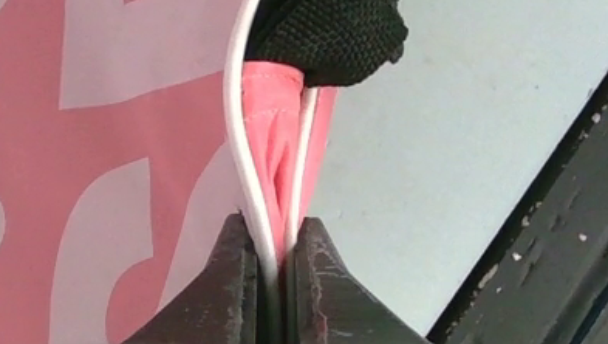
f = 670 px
Question: Range to the spot at 47,84? No need to be exact. Say it as you would aloud.
Answer: nineteen centimetres

Question: What is the depth value of the spot at 461,73? No need to be exact. Say it as you would aloud.
Answer: thirty-two centimetres

Question: How much further from the lens than the spot at 102,262 is the spot at 523,78? No need to be exact. Say it as you would aloud.
Answer: sixteen centimetres

Question: Hey, which is nearer the camera, the spot at 539,236 or the spot at 286,113?
Answer: the spot at 286,113

Question: Depth to the spot at 33,293, please. No need to be exact. Say it as you would aloud.
Answer: eighteen centimetres

Question: I want to know how far the spot at 33,293 is from the spot at 102,262. No need to be exact. Say it as you would aloud.
Answer: three centimetres

Question: Give me the direct distance from the spot at 539,236 to the spot at 47,84. No need to be exact. Say it as you would aloud.
Answer: twenty-four centimetres

